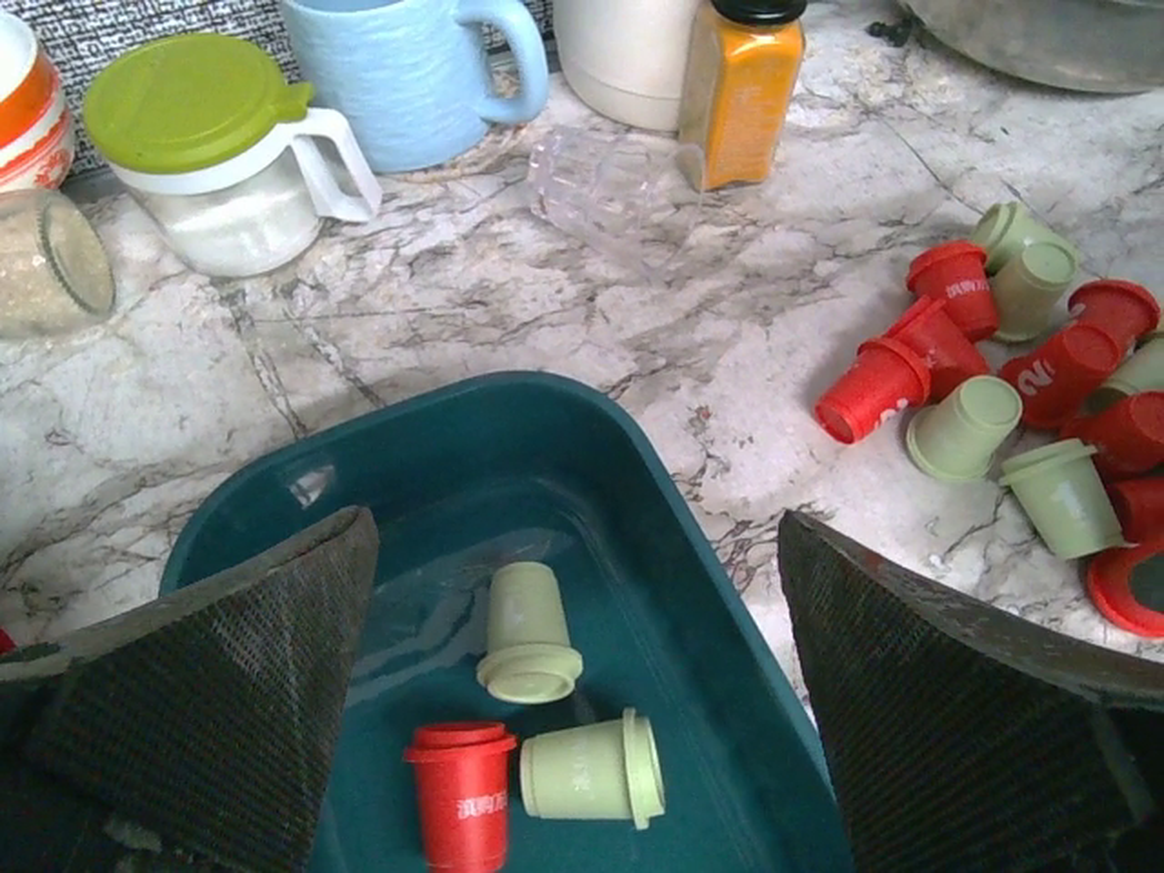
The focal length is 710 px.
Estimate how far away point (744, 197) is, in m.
0.389
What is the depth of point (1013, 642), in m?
0.079
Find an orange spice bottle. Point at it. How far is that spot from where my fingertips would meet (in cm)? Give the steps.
Where the fingertips would meet: at (551, 525), depth ~ 15.0 cm
Orange spice bottle: at (742, 91), depth ~ 33.5 cm
Ahead = object depth - fingertip depth = 33.5 - 15.0 = 18.5 cm
Right of the fingertips ~ 8.3 cm
Down from the fingertips ~ -18.2 cm
Distance = sqrt(ahead**2 + right**2 + down**2) = sqrt(18.5**2 + 8.3**2 + (-18.2)**2) = 27.2 cm
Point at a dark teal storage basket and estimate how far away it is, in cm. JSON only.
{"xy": [455, 428], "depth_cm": 26.4}
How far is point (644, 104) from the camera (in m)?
0.392
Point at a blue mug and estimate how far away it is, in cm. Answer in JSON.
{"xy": [410, 73], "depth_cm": 33.9}
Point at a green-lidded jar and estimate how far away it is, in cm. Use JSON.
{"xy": [200, 128], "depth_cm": 29.5}
